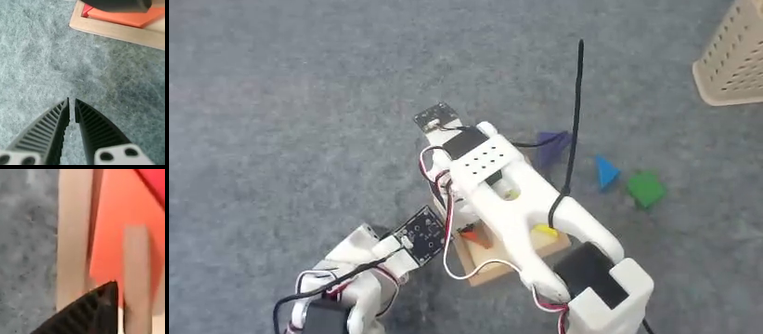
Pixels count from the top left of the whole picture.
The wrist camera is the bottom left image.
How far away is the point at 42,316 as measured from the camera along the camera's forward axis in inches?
6.37

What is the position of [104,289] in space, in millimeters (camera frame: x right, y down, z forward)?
(7, 12, 121)

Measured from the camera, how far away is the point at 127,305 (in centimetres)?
12.5

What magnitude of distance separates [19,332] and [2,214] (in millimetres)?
56

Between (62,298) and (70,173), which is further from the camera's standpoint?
(62,298)

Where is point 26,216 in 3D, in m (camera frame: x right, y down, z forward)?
(-0.019, -0.012, 0.137)

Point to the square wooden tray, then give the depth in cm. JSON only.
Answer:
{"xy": [77, 185], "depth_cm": 12.0}

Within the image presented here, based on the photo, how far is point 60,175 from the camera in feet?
0.391

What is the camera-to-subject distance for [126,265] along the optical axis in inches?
4.86

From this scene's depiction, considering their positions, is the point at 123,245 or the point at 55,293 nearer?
the point at 123,245

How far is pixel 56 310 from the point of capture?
148 mm

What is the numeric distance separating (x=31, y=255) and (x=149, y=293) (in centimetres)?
4.8

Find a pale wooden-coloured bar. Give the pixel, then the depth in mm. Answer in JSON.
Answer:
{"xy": [137, 281], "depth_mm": 123}

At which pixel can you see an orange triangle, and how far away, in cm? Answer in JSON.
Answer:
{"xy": [126, 215], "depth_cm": 12.0}

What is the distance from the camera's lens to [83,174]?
0.117 metres

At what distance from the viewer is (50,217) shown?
13.6 cm

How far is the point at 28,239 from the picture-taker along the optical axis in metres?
0.142

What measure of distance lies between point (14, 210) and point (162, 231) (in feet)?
0.172
